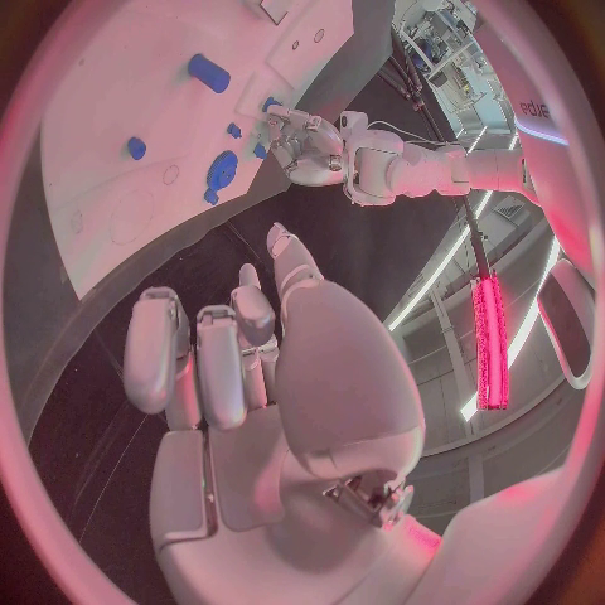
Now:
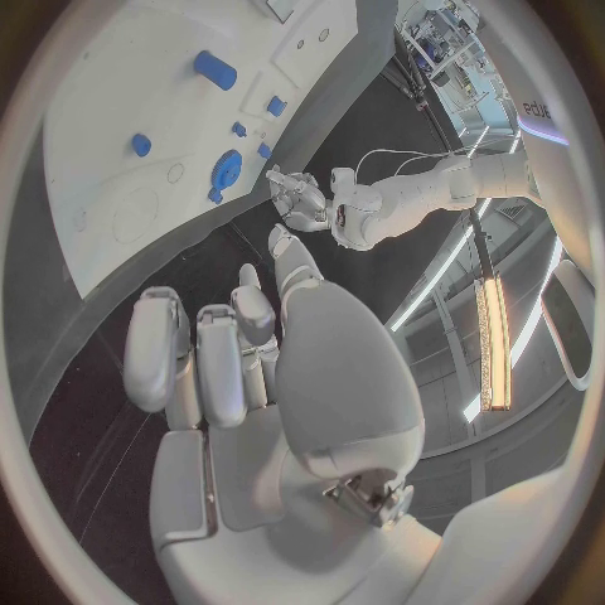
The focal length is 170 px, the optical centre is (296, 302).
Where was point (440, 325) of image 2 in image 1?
[437, 325]
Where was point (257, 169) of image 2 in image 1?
[253, 170]
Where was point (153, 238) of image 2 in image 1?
[149, 239]
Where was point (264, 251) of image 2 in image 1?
[261, 251]
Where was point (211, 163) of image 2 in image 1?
[206, 164]
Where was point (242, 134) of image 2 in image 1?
[237, 135]
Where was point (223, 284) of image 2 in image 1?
[221, 284]
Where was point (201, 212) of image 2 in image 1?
[197, 212]
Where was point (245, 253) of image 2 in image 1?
[242, 254]
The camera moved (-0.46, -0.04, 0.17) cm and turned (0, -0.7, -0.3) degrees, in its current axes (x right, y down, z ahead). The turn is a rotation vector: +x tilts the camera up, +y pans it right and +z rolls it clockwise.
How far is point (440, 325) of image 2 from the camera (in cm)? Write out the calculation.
Match in image 1: (437, 325)
Lens distortion: too large to triangulate
Estimated depth ≈ 224.4 cm
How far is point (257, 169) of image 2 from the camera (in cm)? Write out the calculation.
Match in image 1: (253, 170)
Lens distortion: too large to triangulate
Estimated depth ≈ 34.7 cm
